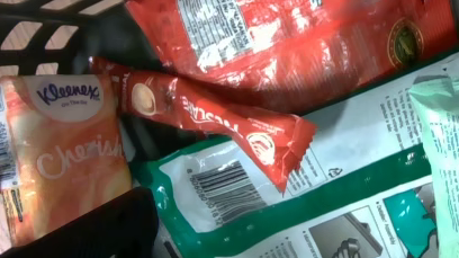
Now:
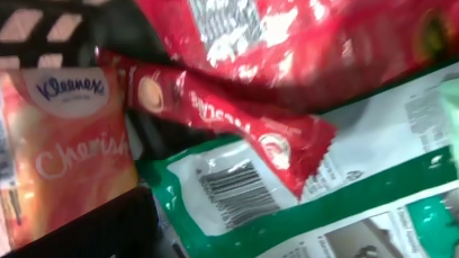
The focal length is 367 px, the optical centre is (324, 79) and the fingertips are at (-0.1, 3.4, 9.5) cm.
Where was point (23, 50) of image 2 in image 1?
[22, 59]
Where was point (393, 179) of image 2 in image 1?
[371, 175]
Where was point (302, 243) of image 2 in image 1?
[287, 238]
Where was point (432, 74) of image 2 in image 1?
[404, 78]
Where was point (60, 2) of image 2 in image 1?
[58, 14]
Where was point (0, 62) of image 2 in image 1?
[3, 70]
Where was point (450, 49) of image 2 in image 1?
[420, 54]
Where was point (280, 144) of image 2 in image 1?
[265, 142]
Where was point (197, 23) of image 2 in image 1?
[188, 32]
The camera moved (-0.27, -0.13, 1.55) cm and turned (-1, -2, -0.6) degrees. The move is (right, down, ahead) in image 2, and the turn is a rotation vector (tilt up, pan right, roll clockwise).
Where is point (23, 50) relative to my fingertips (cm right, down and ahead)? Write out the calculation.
In image 1: (22, 59)
Lens distortion: small
Corrected for the turn = (22, 59) rotated by (1, 2, 0.6) degrees = (43, 50)
Shift in x = 43 - 23 = 20 px
Pixels from centre = 43 - 324 = -281 px
Depth = (focal length * move right - pixels from centre * move ahead) / shift = (367 * (-0.27) - (-281) * 1.55) / 20 = (-99.09 - (-435.55)) / 20 = 336.46 / 20 = 16.8 cm
Right of the camera ~ -14.0 cm
Down from the camera ~ -1.4 cm
Offset = (right, down, depth) - fingertips = (-14.0, -1.4, 16.8) - (-0.1, 3.4, 9.5) = (-13.9, -4.8, 7.3) cm
Between the fingers? no
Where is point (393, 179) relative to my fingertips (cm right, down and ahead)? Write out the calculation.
In image 1: (371, 175)
Lens distortion: small
Corrected for the turn = (371, 175) rotated by (1, 2, 0.6) degrees = (383, 169)
Shift in x = 383 - 393 = -10 px
Pixels from centre = 383 - 324 = 59 px
Depth = (focal length * move right - pixels from centre * move ahead) / shift = (367 * (-0.27) - 59 * 1.55) / (-10) = (-99.09 - 91.45) / (-10) = -190.54 / (-10) = 19.1 cm
Right of the camera = (x - centre x) * depth / focal length = (393 - 324) * 19.1 / 367 = 3.6 cm
Down from the camera = (y - centre y) * depth / focal length = (179 - 79) * 19.1 / 367 = 5.2 cm
Offset = (right, down, depth) - fingertips = (3.6, 5.2, 19.1) - (-0.1, 3.4, 9.5) = (3.7, 1.8, 9.6) cm
Between the fingers? no
